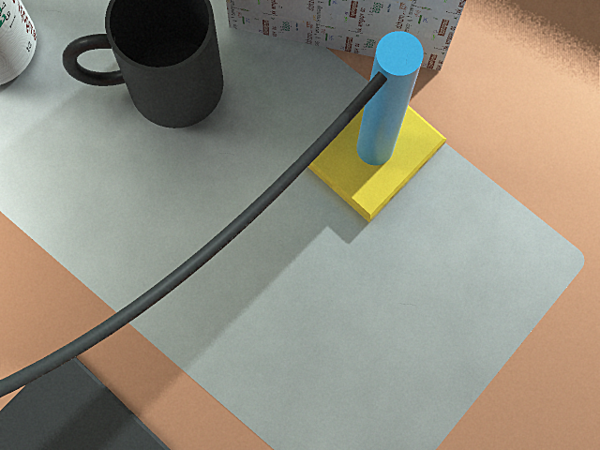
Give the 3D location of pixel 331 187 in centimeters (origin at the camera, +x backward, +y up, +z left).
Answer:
(-81.3, 2.7, -2.3)

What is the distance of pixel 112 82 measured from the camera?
80.1 cm

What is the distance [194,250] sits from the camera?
0.80 metres

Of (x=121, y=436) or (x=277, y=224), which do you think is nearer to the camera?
(x=121, y=436)

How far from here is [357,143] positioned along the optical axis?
79.6 cm

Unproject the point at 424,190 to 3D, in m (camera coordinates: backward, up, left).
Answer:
(-0.816, 0.025, -0.090)

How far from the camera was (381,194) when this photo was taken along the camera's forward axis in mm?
800

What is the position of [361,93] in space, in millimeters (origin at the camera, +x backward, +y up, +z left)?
(-641, 75, -35)

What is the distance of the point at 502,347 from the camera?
2.595 ft

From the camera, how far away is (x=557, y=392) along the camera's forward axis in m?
0.78

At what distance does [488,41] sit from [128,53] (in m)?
0.27

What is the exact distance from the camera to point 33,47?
2.710 feet

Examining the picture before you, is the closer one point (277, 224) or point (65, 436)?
point (65, 436)

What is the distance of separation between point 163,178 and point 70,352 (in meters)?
0.31

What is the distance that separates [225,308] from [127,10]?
216 mm

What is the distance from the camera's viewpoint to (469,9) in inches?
33.43

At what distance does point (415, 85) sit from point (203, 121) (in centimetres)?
15.9

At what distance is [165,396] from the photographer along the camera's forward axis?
781 mm

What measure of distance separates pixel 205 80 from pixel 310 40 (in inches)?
4.24

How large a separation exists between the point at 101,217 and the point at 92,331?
0.907 feet
